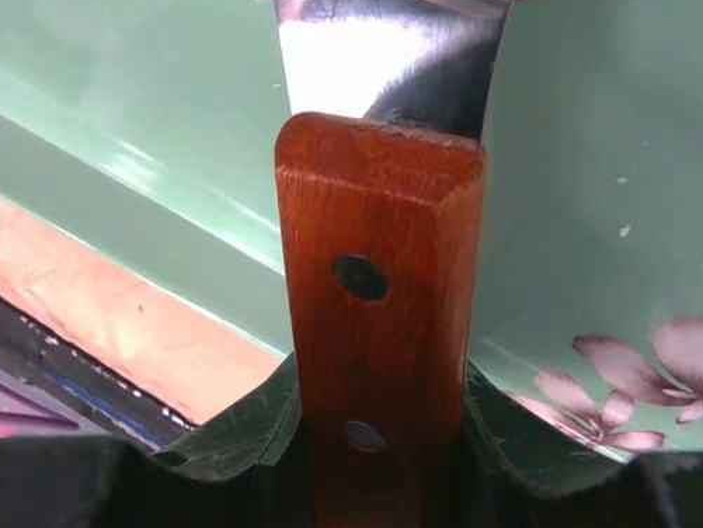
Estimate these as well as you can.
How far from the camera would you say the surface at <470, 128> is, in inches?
approximately 2.8 inches
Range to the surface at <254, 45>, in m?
approximately 0.104 metres
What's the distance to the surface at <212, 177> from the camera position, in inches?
approximately 5.5 inches
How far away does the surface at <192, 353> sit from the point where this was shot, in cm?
approximately 24.9 centimetres
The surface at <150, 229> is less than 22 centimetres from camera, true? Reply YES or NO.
YES
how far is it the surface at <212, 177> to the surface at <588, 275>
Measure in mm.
approximately 84 millimetres
